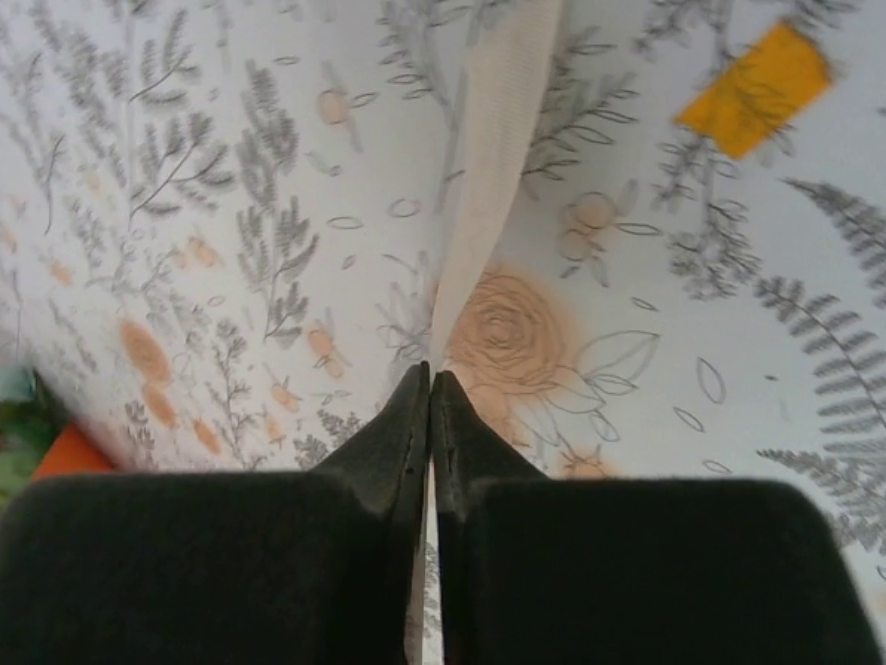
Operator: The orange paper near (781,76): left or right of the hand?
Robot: right
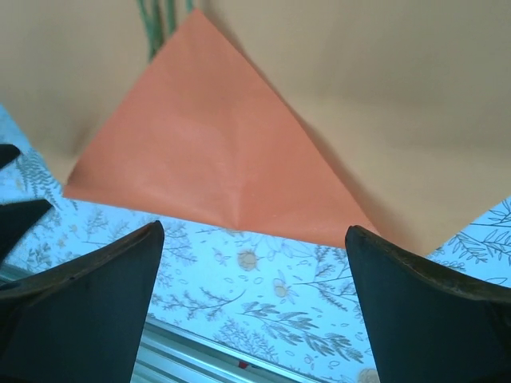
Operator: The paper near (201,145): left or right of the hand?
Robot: left
